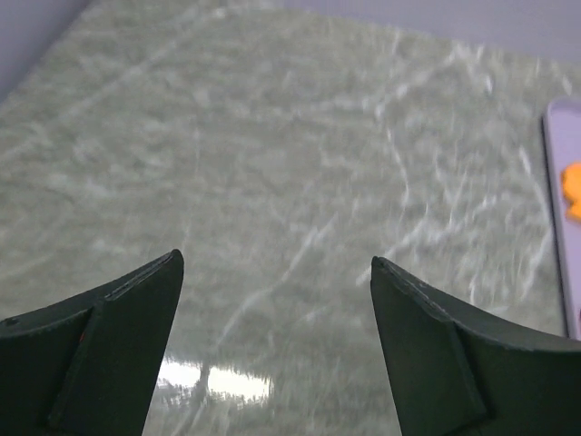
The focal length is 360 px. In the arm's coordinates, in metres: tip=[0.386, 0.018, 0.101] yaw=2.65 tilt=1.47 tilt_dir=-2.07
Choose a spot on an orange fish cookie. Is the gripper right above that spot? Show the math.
Orange fish cookie: at (572, 174)
Where the gripper would land: (263, 327)
Offset right in the picture ≈ 0.257 m
Offset up in the picture ≈ 0.136 m
Picture right, in the arm's axes = (cos(yaw), sin(yaw)) = (cos(2.65), sin(2.65)) = (-0.882, 0.472)
Picture up, in the arm's axes = (-sin(yaw), cos(yaw)) = (-0.472, -0.882)
Move = offset right · picture right + offset up · picture up = 0.257 · (-0.882, 0.472) + 0.136 · (-0.472, -0.882) = (-0.291, 0.001) m
New position = tip + move = (0.386, 0.018) + (-0.291, 0.001) = (0.095, 0.019) m
Length of the move = √((-0.291)² + 0.001²) = 0.291 m
Lined up (within 0.02 m)? 0.291 ≥ 0.02, so no
